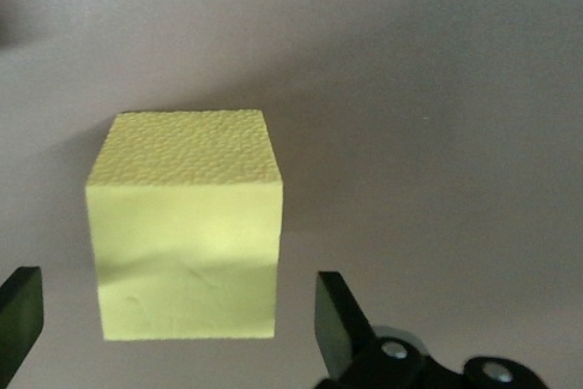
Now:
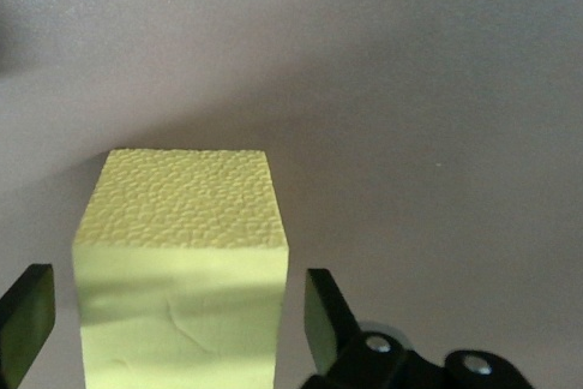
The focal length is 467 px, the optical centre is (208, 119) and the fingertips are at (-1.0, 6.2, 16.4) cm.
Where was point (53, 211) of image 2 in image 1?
[66, 175]
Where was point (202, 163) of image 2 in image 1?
[203, 121]
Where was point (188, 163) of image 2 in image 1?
[190, 121]
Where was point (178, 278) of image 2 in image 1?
[183, 214]
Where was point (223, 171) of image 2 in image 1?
[223, 126]
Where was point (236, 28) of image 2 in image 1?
[239, 8]
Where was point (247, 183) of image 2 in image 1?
[245, 134]
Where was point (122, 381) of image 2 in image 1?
[136, 318]
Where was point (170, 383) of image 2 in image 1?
[180, 319]
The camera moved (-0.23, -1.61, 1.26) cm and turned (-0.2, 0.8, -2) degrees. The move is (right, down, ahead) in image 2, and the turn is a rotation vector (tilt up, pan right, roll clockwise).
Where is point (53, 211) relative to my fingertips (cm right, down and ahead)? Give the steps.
Match in image 1: (66, 175)
Lens distortion: small
Without the rotation = (66, 175) rotated by (0.2, -0.8, 2) degrees = (57, 168)
Parallax in y = 168 - 211 = -43 px
Pixels from centre = 168 - 119 = 49 px
Depth = (focal length * move down - pixels from centre * move ahead) / parallax = (467 * (-1.61) - 49 * 1.26) / (-43) = (-751.87 - 61.74) / (-43) = -813.61 / (-43) = 18.9 cm
Right of the camera = (x - centre x) * depth / focal length = (53 - 208) * 18.9 / 467 = -6.3 cm
Down from the camera = (y - centre y) * depth / focal length = (211 - 119) * 18.9 / 467 = 3.7 cm
Offset = (right, down, depth) - fingertips = (-6.3, 3.7, 18.9) - (-1.0, 6.2, 16.4) = (-5.3, -2.5, 2.5) cm
Between the fingers? no
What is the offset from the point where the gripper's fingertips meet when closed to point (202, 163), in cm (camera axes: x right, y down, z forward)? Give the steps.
Match in image 1: (203, 121)
Lens distortion: small
Without the rotation = (203, 121) rotated by (0.2, -0.8, 2) degrees = (196, 119)
Parallax in y = 119 - 163 = -44 px
Pixels from centre = 119 - 119 = 0 px
Depth = (focal length * move down - pixels from centre * move ahead) / parallax = (467 * (-1.61) - 0 * 1.26) / (-44) = (-751.87 - 0) / (-44) = -751.87 / (-44) = 17.1 cm
Right of the camera = (x - centre x) * depth / focal length = (202 - 208) * 17.1 / 467 = -0.2 cm
Down from the camera = (y - centre y) * depth / focal length = (163 - 119) * 17.1 / 467 = 1.6 cm
Offset = (right, down, depth) - fingertips = (-0.2, 1.6, 17.1) - (-1.0, 6.2, 16.4) = (0.8, -4.6, 0.7) cm
Between the fingers? no
